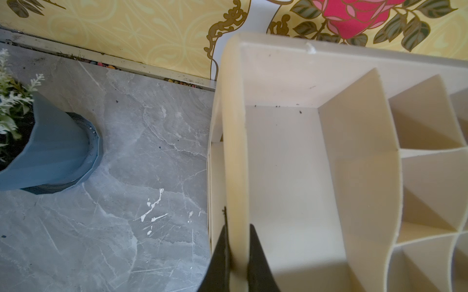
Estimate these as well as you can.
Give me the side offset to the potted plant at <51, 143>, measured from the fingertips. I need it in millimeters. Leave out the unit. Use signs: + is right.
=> -234
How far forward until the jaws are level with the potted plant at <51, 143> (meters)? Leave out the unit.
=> 0.122
